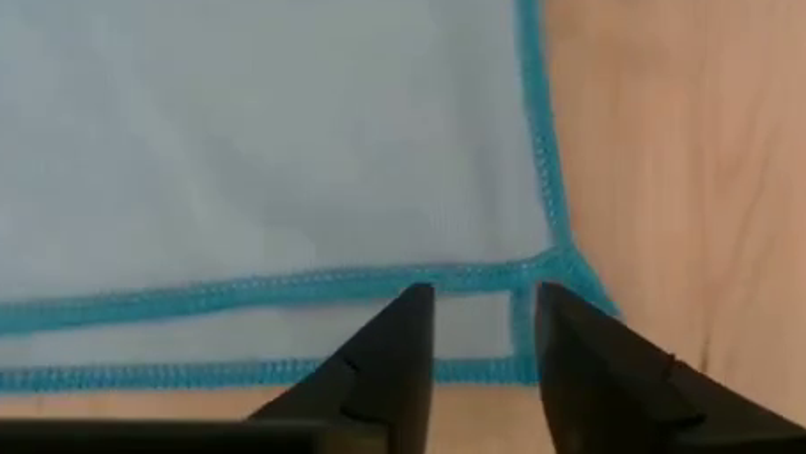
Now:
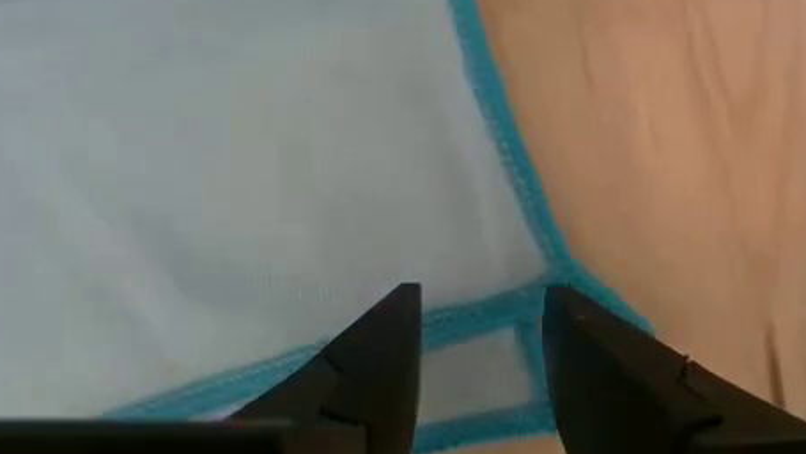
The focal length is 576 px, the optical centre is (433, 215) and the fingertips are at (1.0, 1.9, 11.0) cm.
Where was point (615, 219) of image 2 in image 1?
[611, 222]
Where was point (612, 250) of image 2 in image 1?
[603, 246]
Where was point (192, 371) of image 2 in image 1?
[232, 271]
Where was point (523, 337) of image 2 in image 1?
[516, 303]
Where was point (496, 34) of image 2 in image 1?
[551, 52]
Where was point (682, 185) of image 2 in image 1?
[668, 212]
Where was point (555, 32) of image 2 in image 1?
[596, 63]
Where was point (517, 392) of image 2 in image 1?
[505, 346]
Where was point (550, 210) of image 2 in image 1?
[564, 200]
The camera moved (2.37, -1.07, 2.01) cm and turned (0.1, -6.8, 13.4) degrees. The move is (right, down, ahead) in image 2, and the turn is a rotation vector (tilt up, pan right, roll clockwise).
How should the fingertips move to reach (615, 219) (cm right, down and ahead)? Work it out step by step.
Match in image 1: (611, 222)
Lens distortion: small
With the camera's turn undone = (611, 222) rotated by (-0.1, 6.8, -13.4) degrees = (685, 172)
Parallax in x = 685 - 615 = 70 px
Pixels from centre = 685 - 433 = 252 px
Depth = (focal length × move right - pixels from centre × move ahead) / parallax = (576 × 2.37 - 252 × 2.01) / 70 = (1365.12 - 506.52) / 70 = 858.6 / 70 = 12.3 cm
Right of the camera = (x - centre x) × depth / focal length = (615 - 433) × 12.3 / 576 = 3.9 cm
Down from the camera = (y - centre y) × depth / focal length = (219 - 215) × 12.3 / 576 = 0.1 cm
Offset = (right, down, depth) - fingertips = (3.9, 0.1, 12.3) - (1.0, 1.9, 11.0) = (2.9, -1.8, 1.3) cm
If I closed now, would that point be between the fingertips? no
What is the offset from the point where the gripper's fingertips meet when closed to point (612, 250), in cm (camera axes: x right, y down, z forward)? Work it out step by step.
Match in image 1: (603, 246)
Lens distortion: small
With the camera's turn undone = (603, 246) rotated by (-0.1, 6.8, -13.4) degrees = (683, 198)
Parallax in x = 683 - 612 = 71 px
Pixels from centre = 683 - 433 = 250 px
Depth = (focal length × move right - pixels from centre × move ahead) / parallax = (576 × 2.37 - 250 × 2.01) / 71 = (1365.12 - 502.5) / 71 = 862.62 / 71 = 12.1 cm
Right of the camera = (x - centre x) × depth / focal length = (612 - 433) × 12.1 / 576 = 3.8 cm
Down from the camera = (y - centre y) × depth / focal length = (250 - 215) × 12.1 / 576 = 0.7 cm
Offset = (right, down, depth) - fingertips = (3.8, 0.7, 12.1) - (1.0, 1.9, 11.0) = (2.8, -1.2, 1.1) cm
If I closed now, would that point be between the fingertips? no
